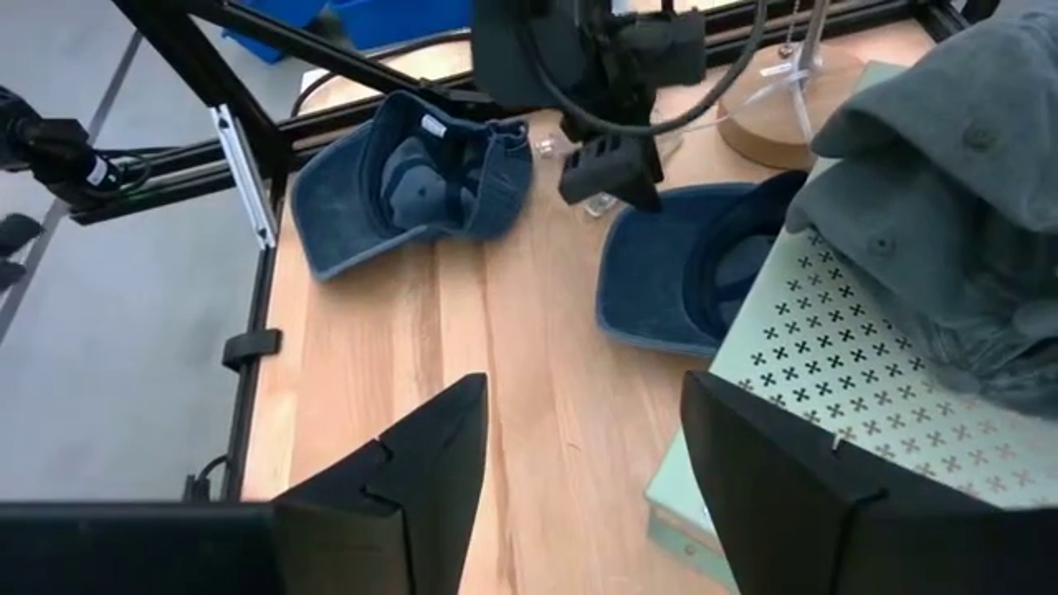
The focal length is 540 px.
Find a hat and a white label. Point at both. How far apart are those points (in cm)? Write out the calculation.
Hat: pixel (424, 179), depth ≈ 52.8 cm
White label: pixel (432, 124), depth ≈ 56.1 cm
Gap in the image plane ≈ 6.5 cm
Depth gap = 56.1 − 52.8 = 3.3 cm
Straight-line distance = √(gap in the image plane² + depth gap²) = √(6.5² + 3.3²) = 7.3 cm
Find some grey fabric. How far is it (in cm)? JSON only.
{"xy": [931, 205], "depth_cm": 21.1}
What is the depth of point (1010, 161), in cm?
18.5
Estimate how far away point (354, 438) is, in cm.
46.1
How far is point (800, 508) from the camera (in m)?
0.067
